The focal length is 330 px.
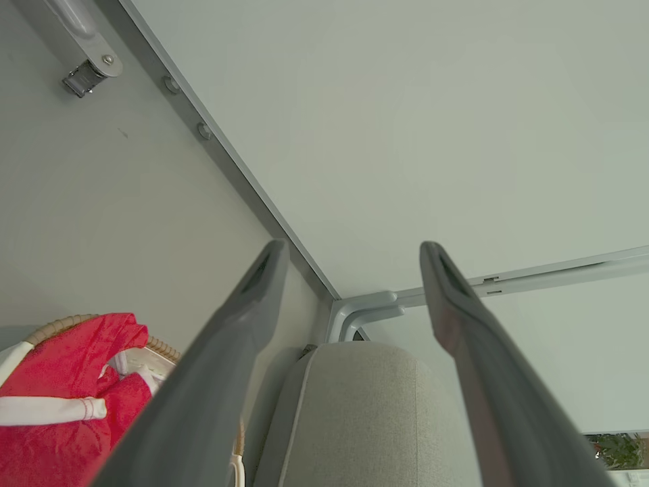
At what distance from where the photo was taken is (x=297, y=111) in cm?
58.9

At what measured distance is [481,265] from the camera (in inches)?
29.65

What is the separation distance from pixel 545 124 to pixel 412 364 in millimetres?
481

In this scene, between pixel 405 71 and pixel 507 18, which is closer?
pixel 507 18

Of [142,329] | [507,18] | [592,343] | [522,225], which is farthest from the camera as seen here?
[592,343]

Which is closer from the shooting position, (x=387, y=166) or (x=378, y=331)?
(x=387, y=166)

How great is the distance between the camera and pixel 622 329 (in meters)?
0.798

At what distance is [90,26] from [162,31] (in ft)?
0.390

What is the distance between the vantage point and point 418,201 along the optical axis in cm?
66.7

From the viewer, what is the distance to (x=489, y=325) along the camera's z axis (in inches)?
2.80

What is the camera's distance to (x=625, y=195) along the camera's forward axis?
0.557m

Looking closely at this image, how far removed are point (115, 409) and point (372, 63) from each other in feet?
1.830

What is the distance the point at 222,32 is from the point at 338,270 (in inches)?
22.42

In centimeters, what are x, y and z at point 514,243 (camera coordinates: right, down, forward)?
(41.4, -0.1, 68.8)

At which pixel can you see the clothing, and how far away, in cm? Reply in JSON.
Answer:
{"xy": [67, 379], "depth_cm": 29.0}

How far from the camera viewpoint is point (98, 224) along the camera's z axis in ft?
1.618

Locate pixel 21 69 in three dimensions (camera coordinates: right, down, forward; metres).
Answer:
(-0.409, -0.234, 0.438)

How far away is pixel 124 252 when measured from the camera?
0.518m
